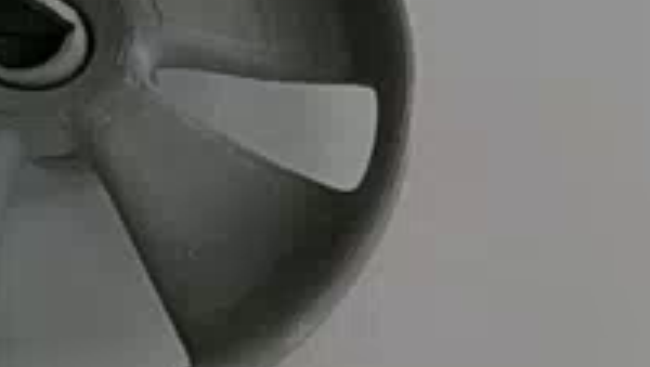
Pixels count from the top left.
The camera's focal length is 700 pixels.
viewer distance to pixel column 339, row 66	31 cm
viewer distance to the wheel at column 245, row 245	27 cm
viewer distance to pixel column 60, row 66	26 cm
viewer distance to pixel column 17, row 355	33 cm
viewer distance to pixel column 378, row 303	35 cm
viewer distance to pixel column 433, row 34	39 cm
